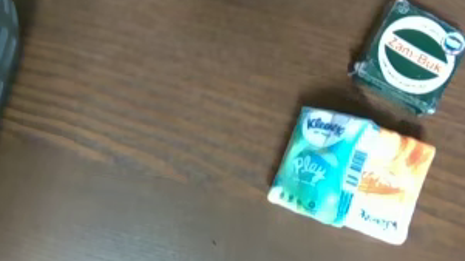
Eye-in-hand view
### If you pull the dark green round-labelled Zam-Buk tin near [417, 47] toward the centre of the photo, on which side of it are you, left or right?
left

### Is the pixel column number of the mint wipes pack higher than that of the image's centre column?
yes

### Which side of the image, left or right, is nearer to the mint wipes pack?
right

